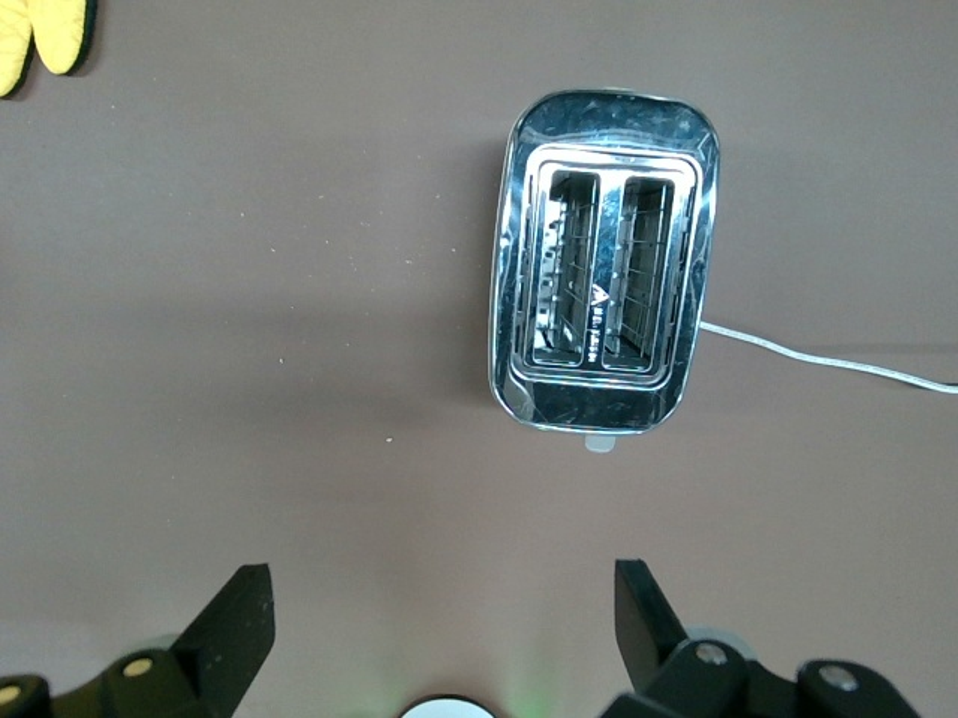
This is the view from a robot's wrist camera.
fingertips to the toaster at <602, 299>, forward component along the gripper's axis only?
26.7 cm
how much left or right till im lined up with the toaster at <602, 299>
10.0 cm right
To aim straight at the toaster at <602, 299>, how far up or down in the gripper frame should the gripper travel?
7.4 cm up
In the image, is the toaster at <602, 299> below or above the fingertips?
above
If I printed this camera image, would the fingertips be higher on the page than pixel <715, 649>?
yes
